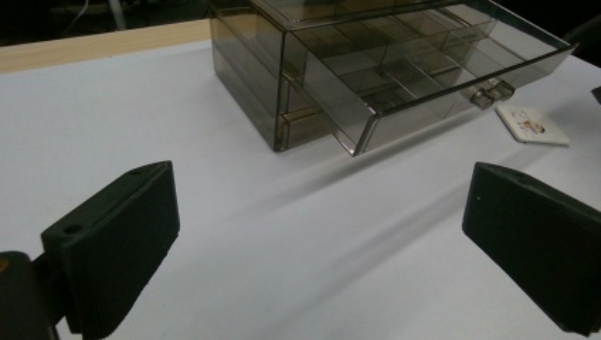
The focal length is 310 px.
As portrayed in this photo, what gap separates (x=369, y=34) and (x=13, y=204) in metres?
0.28

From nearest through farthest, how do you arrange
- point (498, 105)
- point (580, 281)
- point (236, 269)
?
point (580, 281) → point (236, 269) → point (498, 105)

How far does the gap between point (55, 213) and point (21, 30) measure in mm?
1381

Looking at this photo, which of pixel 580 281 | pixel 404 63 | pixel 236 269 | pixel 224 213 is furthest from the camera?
pixel 404 63

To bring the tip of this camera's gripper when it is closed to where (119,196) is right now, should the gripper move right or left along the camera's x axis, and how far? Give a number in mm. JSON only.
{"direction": "left", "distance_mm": 51}

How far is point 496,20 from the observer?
0.28 metres

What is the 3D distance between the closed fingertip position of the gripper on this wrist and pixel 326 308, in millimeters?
106

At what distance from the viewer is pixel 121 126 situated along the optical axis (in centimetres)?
25.8

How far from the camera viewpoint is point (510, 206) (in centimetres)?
7.9

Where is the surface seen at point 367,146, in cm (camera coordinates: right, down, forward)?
(3.8, -1.3, 17.3)

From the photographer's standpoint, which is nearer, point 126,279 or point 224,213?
point 126,279

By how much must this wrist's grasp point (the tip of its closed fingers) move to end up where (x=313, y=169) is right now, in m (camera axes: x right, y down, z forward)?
(0.001, -0.003, 0.141)

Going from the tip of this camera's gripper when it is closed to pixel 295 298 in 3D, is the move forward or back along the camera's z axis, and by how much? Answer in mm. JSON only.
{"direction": "forward", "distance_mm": 71}

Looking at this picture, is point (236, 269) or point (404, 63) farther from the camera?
point (404, 63)

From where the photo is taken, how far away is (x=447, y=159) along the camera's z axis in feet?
0.92

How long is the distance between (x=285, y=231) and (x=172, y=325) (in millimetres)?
86

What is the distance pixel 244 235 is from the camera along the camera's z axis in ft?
0.68

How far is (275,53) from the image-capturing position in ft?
0.67

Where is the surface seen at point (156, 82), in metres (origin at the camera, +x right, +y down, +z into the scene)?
(-0.142, -0.086, 0.302)

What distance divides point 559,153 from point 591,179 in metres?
0.04

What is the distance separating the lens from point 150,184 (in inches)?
3.04

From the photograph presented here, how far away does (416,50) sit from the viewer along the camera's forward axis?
0.804 feet

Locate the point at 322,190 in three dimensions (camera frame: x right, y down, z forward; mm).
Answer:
(17, 16, 239)

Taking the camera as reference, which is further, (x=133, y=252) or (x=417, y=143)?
(x=417, y=143)

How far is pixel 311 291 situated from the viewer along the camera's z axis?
187mm

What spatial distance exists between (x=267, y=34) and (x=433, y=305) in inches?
8.00

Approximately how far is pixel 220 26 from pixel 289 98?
102 mm
